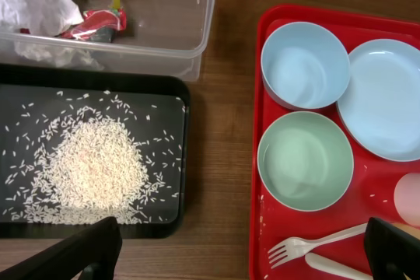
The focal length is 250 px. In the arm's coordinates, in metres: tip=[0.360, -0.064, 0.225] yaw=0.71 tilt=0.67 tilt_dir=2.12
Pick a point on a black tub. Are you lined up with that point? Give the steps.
Black tub: pixel (170, 86)
Spot straight below the gripper: (219, 202)
Offset right in the image ≈ -0.068 m
Offset up in the image ≈ 0.145 m
Image right, in the arm's axes = (cos(yaw), sin(yaw)) = (cos(0.71), sin(0.71)) = (0.758, 0.652)
Image up, in the arm's axes = (-sin(yaw), cos(yaw)) = (-0.652, 0.758)
Move = offset right · image right + offset up · image up = -0.068 · (0.758, 0.652) + 0.145 · (-0.652, 0.758) = (-0.146, 0.066) m
Goal = tip + move = (0.360, -0.064) + (-0.146, 0.066) = (0.214, 0.002) m
Length of the move = √((-0.146)² + 0.066²) = 0.160 m
Lined up (within 0.02 m)? 0.160 ≥ 0.02, so no
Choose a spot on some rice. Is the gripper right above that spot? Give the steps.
Rice: pixel (92, 166)
Spot straight below the gripper: (219, 202)
Offset right in the image ≈ -0.157 m
Offset up in the image ≈ 0.041 m
Image right, in the arm's axes = (cos(yaw), sin(yaw)) = (cos(0.71), sin(0.71)) = (0.758, 0.652)
Image up, in the arm's axes = (-sin(yaw), cos(yaw)) = (-0.652, 0.758)
Move = offset right · image right + offset up · image up = -0.157 · (0.758, 0.652) + 0.041 · (-0.652, 0.758) = (-0.146, -0.071) m
Goal = tip + move = (0.360, -0.064) + (-0.146, -0.071) = (0.214, -0.135) m
Length of the move = √((-0.146)² + (-0.071)²) = 0.162 m
Lined up (within 0.02 m)? 0.162 ≥ 0.02, so no
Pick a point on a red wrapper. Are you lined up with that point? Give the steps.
Red wrapper: pixel (97, 24)
Spot straight below the gripper: (219, 202)
Offset right in the image ≈ -0.167 m
Offset up in the image ≈ 0.224 m
Image right, in the arm's axes = (cos(yaw), sin(yaw)) = (cos(0.71), sin(0.71)) = (0.758, 0.652)
Image up, in the arm's axes = (-sin(yaw), cos(yaw)) = (-0.652, 0.758)
Move = offset right · image right + offset up · image up = -0.167 · (0.758, 0.652) + 0.224 · (-0.652, 0.758) = (-0.273, 0.061) m
Goal = tip + move = (0.360, -0.064) + (-0.273, 0.061) = (0.087, -0.003) m
Length of the move = √((-0.273)² + 0.061²) = 0.280 m
Lined up (within 0.02 m)? 0.280 ≥ 0.02, so no
